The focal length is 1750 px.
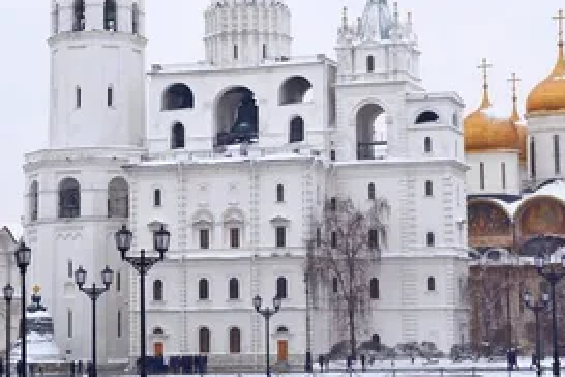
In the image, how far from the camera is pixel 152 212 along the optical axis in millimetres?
78671

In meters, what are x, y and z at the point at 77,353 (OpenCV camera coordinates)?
(-9.22, 7.41, 78.88)

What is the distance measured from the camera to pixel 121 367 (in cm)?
7759

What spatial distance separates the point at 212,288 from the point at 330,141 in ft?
28.6

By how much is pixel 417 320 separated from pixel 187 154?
12.7 metres

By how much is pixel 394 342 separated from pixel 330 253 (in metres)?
5.07

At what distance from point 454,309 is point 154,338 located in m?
13.3

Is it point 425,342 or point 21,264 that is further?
point 425,342

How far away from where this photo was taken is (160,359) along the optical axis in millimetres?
75048

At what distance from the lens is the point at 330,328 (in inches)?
3084

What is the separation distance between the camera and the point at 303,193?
76.5 m

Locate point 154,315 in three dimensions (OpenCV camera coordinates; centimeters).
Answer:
(-572, 568, 7826)

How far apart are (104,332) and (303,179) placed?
11831mm

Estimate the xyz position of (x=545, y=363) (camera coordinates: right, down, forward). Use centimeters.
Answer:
(1035, 689, 7042)

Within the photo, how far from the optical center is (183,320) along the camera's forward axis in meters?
77.7

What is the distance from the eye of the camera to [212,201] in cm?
7825

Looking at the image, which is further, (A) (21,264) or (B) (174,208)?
(B) (174,208)

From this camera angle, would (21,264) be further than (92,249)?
No

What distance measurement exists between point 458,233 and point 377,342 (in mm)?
6203

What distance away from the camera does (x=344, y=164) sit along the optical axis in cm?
7942

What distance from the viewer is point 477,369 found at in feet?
210
